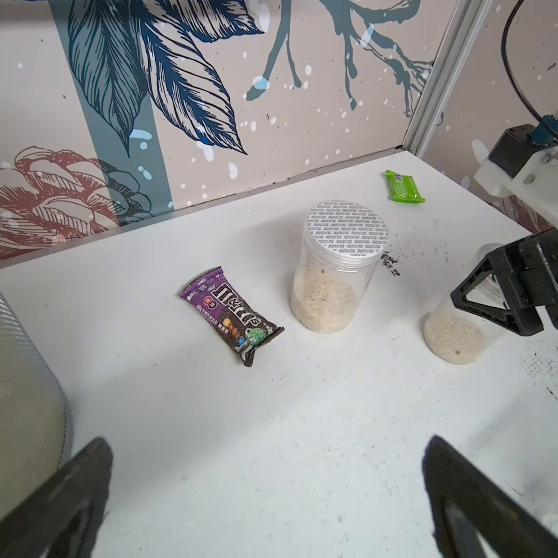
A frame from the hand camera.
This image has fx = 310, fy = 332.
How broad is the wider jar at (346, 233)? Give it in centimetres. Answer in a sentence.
A gripper closing on the wider jar at (346, 233) needs an opening of about 7.3cm.
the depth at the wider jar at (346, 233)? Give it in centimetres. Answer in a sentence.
Seen from the camera, the wider jar at (346, 233) lies at a depth of 30.4cm.
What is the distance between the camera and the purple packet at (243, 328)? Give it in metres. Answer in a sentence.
The z-distance from the camera to the purple packet at (243, 328) is 0.343m.
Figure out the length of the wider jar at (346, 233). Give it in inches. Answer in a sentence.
A ruler laid along the wider jar at (346, 233) would read about 5.6in.
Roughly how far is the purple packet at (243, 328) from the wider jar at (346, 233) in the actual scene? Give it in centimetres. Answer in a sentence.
distance from the purple packet at (243, 328) to the wider jar at (346, 233) is roughly 14.3cm
